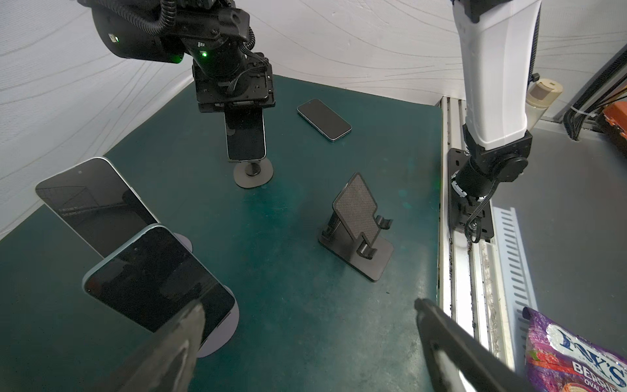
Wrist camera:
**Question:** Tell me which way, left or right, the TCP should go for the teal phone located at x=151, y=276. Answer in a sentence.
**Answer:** Relative to my fingers, the teal phone located at x=151, y=276 is on my left.

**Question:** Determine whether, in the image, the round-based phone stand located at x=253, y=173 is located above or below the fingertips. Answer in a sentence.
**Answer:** The round-based phone stand located at x=253, y=173 appears above the fingertips in the image.

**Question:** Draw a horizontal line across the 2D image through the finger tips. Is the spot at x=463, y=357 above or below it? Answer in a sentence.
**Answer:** The spot at x=463, y=357 appears below the finger tips in the 2D image.

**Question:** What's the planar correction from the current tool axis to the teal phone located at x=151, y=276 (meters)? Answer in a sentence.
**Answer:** The alignment correction needed for the teal phone located at x=151, y=276 in gripper coordinates is 0.147 m to the left and 0.072 m down.

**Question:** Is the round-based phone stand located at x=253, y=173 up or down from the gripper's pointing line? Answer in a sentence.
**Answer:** For pointing at the round-based phone stand located at x=253, y=173, the required vertical shift in the end effector's frame is down.

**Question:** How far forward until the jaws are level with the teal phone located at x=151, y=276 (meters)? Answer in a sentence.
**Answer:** The forward distance from the fingertips along the approach axis to the teal phone located at x=151, y=276 is 0.085 m.

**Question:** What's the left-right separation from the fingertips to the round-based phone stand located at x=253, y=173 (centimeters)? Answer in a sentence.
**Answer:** For the fingers to line up with the round-based phone stand located at x=253, y=173, the hand should shift 11.7 cm to the left.

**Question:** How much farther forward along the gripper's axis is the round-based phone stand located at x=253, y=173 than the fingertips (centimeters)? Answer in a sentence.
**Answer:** Moving straight along its axis, the tool tip reaches the level of the round-based phone stand located at x=253, y=173 after 35.9 cm.

